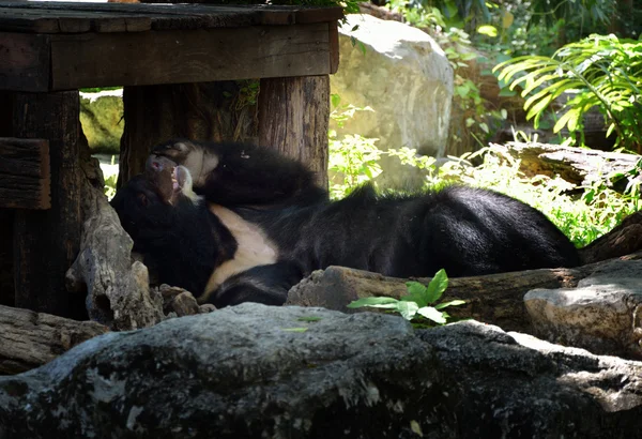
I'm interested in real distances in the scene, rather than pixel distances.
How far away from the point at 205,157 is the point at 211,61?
0.61m

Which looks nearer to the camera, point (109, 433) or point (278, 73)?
point (109, 433)

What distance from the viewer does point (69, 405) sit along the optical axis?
12.5ft

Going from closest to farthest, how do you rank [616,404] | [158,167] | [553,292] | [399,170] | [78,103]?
[616,404], [553,292], [78,103], [158,167], [399,170]

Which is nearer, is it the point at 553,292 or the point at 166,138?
the point at 553,292

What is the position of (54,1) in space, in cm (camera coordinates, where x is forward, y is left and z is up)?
(952, 144, 118)

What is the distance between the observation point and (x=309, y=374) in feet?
12.7

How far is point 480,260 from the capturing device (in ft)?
24.6

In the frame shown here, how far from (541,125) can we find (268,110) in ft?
36.7

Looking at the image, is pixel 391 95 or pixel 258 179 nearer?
pixel 258 179

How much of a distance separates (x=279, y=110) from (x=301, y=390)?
5.99 meters

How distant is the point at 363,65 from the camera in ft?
55.0

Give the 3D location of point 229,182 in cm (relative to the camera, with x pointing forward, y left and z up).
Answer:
(879, 46, 18)

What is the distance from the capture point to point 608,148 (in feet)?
59.6

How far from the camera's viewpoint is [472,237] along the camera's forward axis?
7.59m

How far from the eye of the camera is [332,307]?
19.6ft

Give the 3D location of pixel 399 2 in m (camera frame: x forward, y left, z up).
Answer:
(19.87, -0.89, 2.44)

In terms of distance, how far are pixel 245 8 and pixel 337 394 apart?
534 cm

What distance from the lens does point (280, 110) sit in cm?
967

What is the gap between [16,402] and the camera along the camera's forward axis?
3.88 meters

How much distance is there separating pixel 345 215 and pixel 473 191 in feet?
2.23

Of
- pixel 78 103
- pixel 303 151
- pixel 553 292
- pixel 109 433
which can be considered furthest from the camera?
pixel 303 151

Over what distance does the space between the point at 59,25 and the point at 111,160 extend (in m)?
10.5
